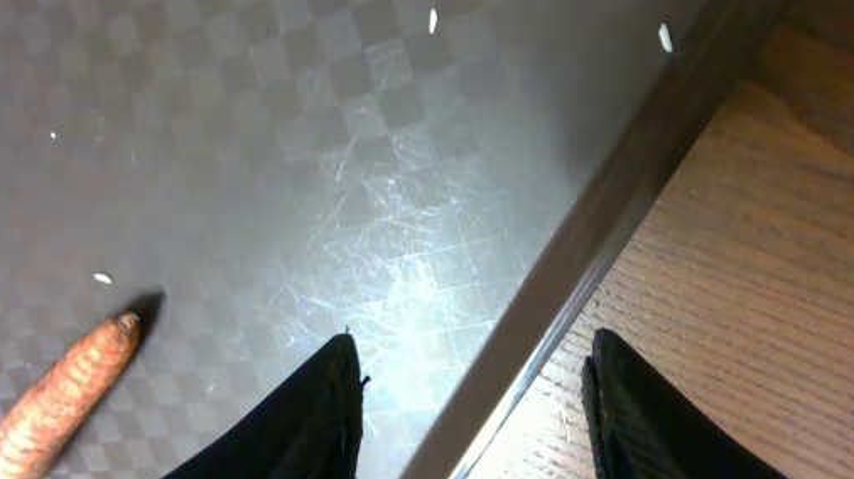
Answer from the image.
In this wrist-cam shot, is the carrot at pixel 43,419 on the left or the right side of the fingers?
left

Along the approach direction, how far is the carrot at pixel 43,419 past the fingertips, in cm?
7.4 cm

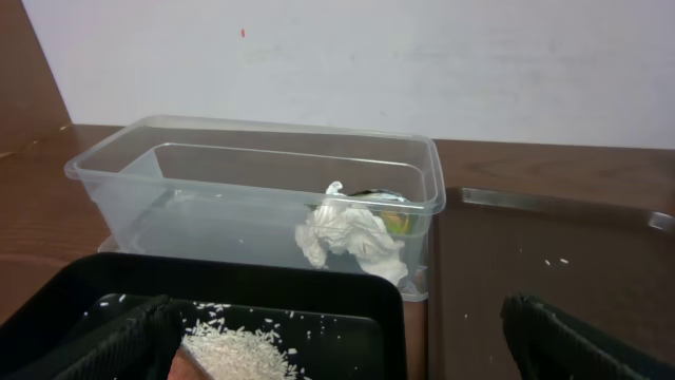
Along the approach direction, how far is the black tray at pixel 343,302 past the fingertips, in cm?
14.4 cm

